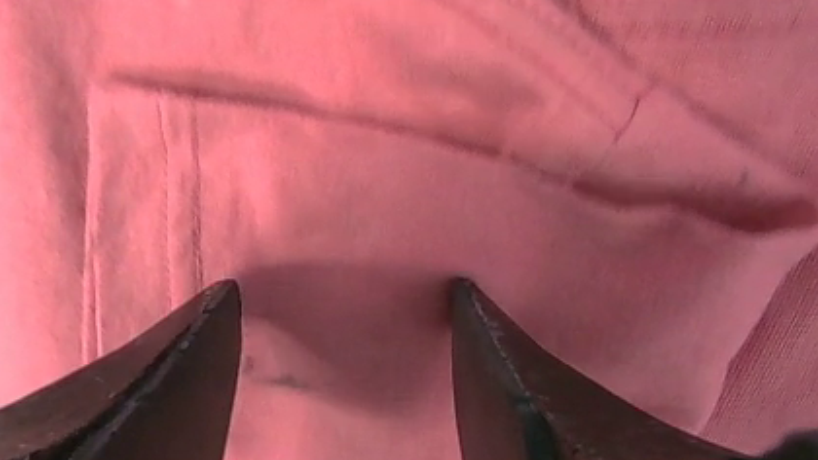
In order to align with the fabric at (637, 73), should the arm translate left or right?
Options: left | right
right
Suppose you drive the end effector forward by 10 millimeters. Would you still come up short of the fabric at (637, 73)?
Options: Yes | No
Yes
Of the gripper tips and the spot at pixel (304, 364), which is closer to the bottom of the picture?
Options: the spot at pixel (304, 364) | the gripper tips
the spot at pixel (304, 364)
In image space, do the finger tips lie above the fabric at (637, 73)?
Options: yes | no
no
